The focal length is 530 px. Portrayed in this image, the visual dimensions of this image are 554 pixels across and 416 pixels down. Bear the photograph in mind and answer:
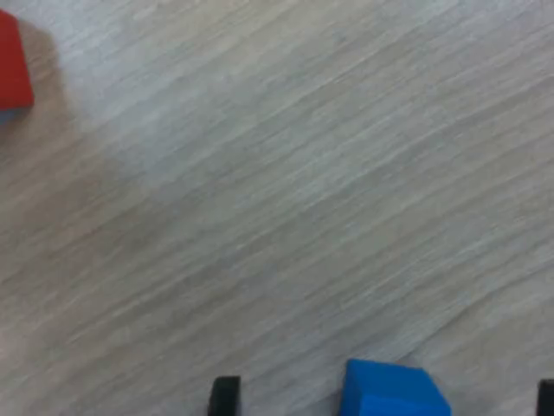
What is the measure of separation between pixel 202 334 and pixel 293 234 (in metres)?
0.043

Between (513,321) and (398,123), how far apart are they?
7.3 cm

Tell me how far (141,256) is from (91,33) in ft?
0.222

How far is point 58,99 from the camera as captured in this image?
15.8 cm

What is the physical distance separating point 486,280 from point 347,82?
76 millimetres

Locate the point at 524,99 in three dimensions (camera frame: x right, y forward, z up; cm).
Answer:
(7.4, 16.1, 3.3)

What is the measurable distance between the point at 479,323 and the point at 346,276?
45mm

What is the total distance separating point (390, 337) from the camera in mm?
170

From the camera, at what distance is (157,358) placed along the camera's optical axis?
0.555ft

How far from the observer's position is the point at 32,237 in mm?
163

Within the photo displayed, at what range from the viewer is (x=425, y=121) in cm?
16.1

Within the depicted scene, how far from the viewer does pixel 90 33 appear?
15.6cm

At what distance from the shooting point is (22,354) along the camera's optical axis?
16.8 centimetres

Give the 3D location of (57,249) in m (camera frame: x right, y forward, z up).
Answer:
(-0.067, 0.164, -0.012)

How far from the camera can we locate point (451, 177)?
0.536ft

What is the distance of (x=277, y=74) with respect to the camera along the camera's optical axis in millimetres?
158

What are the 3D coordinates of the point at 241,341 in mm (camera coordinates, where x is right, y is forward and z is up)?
(-11, 169, -42)

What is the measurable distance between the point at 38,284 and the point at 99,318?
0.83 inches
